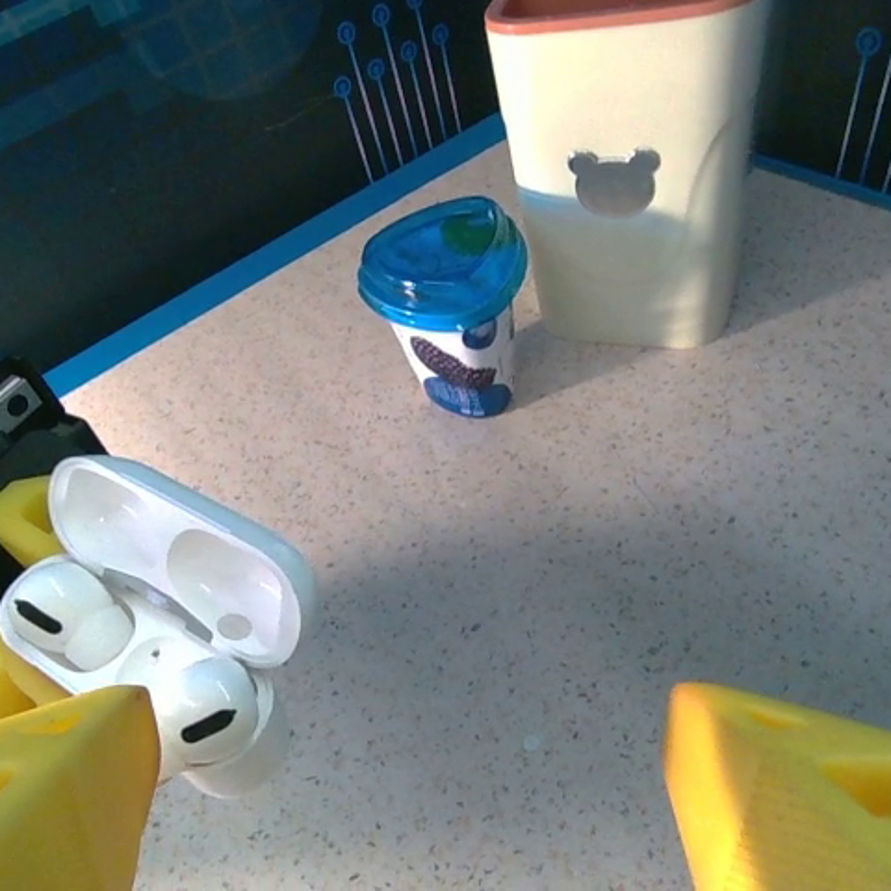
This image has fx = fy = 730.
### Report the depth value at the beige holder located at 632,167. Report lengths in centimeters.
It's roughly 37.6cm from the lens.

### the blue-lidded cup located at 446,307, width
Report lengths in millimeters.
My estimate is 88mm.

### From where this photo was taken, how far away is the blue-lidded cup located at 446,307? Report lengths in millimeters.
The depth is 387mm.

